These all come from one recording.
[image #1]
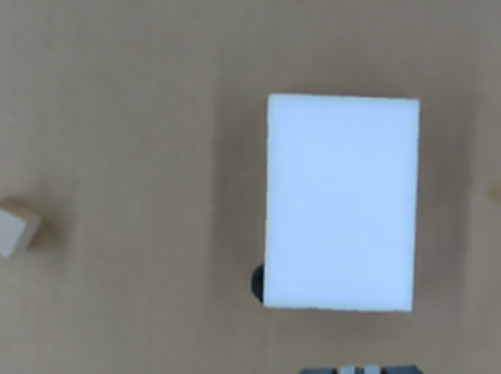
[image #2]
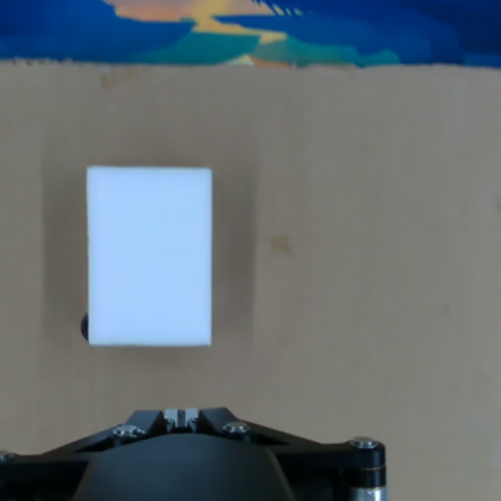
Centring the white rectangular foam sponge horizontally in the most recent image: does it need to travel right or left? right
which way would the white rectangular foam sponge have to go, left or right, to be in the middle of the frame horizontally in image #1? left
